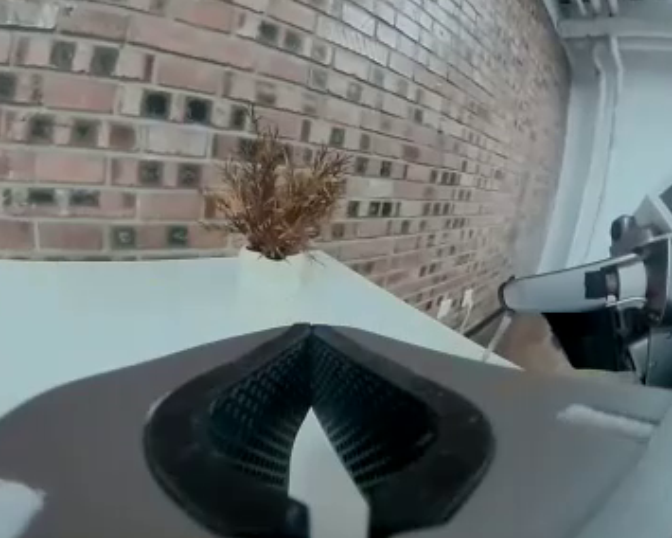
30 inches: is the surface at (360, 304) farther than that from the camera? Nope.
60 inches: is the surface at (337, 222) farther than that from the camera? Nope.
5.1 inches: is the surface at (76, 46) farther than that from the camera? Yep.
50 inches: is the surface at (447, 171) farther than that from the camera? Nope.
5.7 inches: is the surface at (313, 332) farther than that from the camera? Nope.
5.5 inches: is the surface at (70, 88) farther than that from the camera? Yep.
